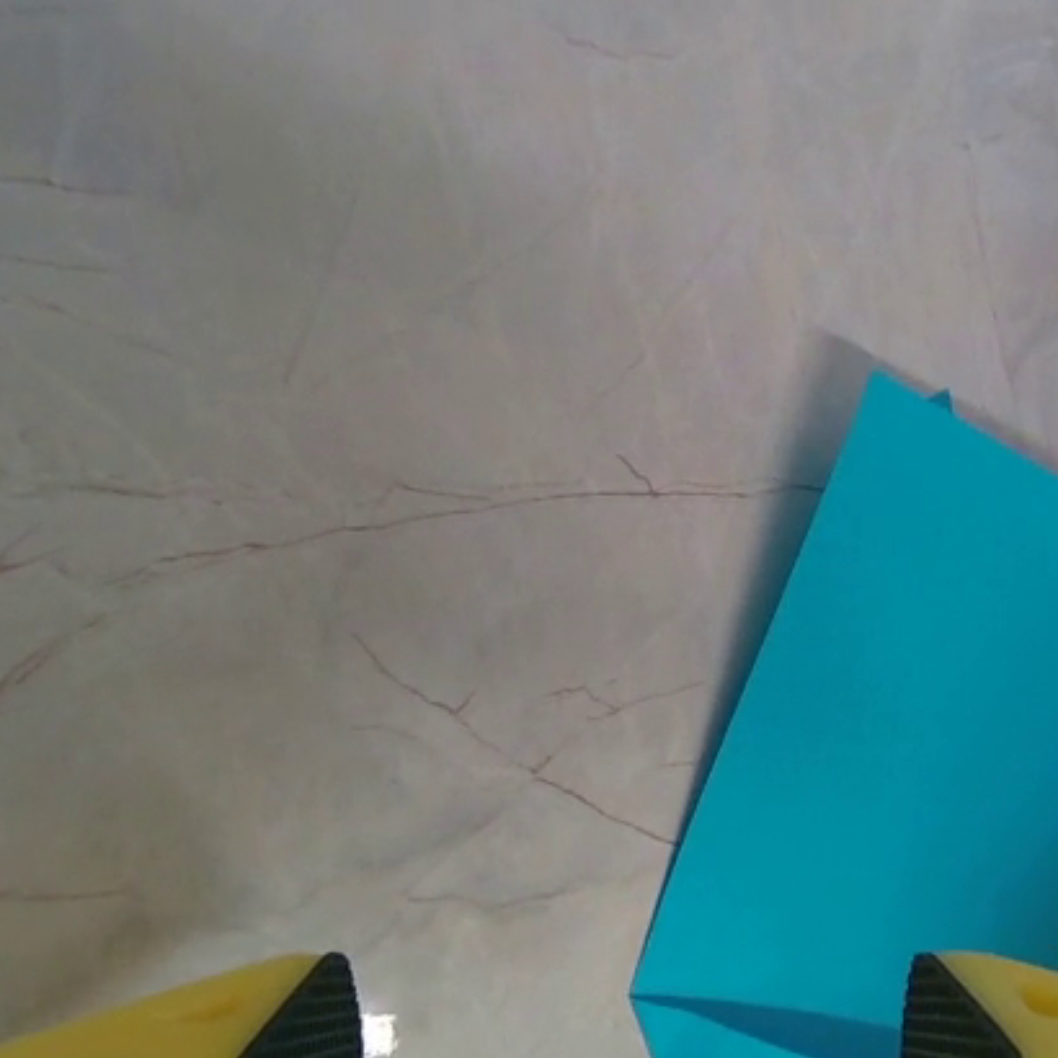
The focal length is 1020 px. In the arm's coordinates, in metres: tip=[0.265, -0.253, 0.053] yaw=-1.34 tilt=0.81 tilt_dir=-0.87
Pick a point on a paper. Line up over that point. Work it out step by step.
Paper: at (945, 749)
Spot straight below the gripper: (419, 898)
Error right in the picture: about 0.099 m
Error up in the picture: about 0.002 m
Picture right, in the arm's axes = (cos(yaw), sin(yaw)) = (cos(-1.34), sin(-1.34)) = (0.229, -0.973)
Picture up, in the arm's axes = (-sin(yaw), cos(yaw)) = (0.973, 0.229)
Move = error right * picture right + error up * picture up = 0.099 * (0.229, -0.973) + 0.002 * (0.973, 0.229) = (0.025, -0.096) m
New position = tip + move = (0.265, -0.253) + (0.025, -0.096) = (0.290, -0.349) m
Distance to move = sqrt(0.025^2 + (-0.096)^2) = 0.099 m
Lined up already (within 0.02 m)? 0.099 >= 0.02, so no
